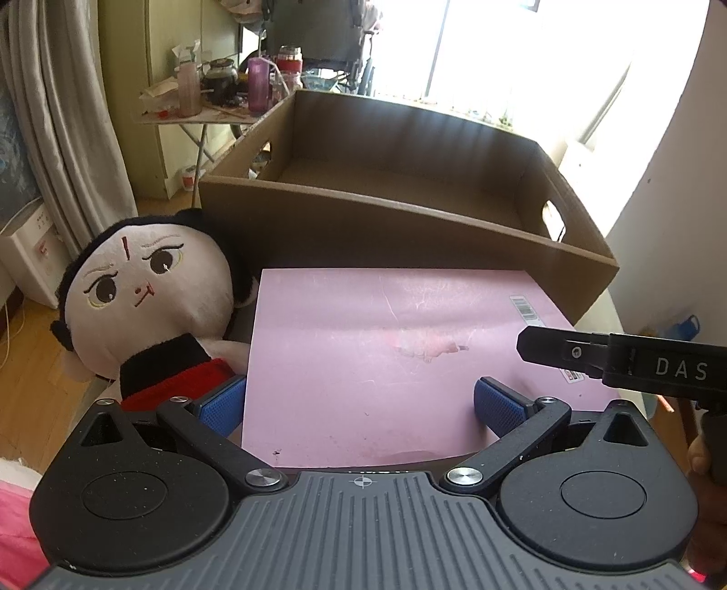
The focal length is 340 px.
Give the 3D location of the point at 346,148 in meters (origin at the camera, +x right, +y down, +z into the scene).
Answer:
(-0.020, -0.205, 0.423)

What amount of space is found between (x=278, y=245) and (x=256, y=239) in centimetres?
1.8

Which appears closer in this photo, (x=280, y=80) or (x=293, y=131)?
(x=293, y=131)

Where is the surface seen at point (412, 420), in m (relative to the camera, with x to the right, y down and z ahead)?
(0.022, 0.050, 0.136)

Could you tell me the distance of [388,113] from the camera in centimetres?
38.0

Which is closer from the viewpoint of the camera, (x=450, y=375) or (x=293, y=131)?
(x=450, y=375)

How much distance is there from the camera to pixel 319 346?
162mm

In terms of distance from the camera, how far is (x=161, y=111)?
75.8 cm

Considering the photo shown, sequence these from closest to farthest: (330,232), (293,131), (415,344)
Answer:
1. (415,344)
2. (330,232)
3. (293,131)

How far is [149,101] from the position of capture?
2.433 feet

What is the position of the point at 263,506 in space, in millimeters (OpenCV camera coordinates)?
(-18, 37, 52)

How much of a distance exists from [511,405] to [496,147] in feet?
1.281

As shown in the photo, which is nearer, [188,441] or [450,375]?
[188,441]

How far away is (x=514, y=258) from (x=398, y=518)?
0.225 metres

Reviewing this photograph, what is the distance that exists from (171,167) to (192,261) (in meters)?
1.212

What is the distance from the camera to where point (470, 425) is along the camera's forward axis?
134 millimetres

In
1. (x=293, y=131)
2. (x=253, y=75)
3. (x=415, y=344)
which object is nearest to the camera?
(x=415, y=344)

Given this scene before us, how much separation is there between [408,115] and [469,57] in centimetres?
227.7

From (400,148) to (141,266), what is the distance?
0.352 m

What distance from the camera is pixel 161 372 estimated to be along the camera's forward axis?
0.527ft

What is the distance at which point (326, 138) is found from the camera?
0.415m

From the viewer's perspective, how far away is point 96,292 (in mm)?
160

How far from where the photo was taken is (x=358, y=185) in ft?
1.391
